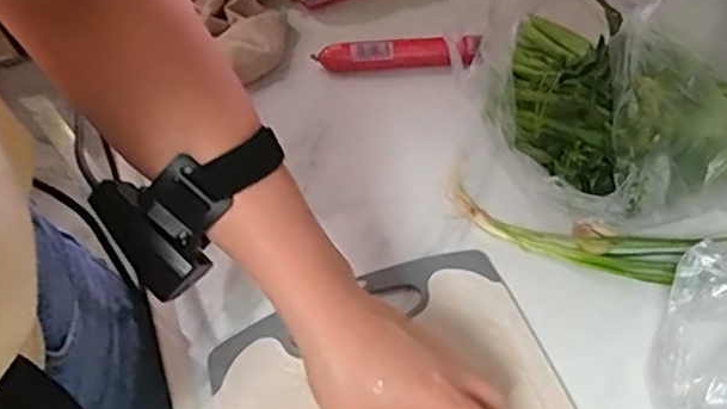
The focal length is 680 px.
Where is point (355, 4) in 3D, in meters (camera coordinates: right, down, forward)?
(-0.006, -0.189, 0.646)

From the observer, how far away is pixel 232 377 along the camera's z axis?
0.455 m

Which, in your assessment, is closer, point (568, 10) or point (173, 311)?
point (173, 311)

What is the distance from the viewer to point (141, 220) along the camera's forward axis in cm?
38.4

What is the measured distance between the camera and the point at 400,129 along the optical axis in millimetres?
569

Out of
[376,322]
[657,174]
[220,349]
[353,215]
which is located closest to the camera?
[376,322]

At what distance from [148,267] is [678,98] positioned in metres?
0.322

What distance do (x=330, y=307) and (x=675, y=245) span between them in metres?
0.252

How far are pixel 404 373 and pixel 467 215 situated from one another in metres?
0.183

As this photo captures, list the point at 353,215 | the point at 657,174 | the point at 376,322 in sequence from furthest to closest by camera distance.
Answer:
the point at 353,215 → the point at 657,174 → the point at 376,322

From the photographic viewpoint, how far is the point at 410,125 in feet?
1.865

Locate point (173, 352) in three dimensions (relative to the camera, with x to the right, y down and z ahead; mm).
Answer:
(-124, 98, 478)

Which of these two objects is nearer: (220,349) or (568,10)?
(220,349)

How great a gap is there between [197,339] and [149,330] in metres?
0.040

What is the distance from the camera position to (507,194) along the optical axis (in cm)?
51.5

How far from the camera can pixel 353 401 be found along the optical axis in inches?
13.78

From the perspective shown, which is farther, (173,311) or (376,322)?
(173,311)

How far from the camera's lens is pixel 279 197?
0.368 metres

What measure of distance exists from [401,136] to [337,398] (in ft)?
0.874

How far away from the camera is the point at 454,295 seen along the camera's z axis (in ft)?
1.540

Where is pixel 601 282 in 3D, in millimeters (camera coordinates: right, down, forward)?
(170, 56, 470)

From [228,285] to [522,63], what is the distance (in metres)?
0.263

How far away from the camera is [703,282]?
1.297 feet
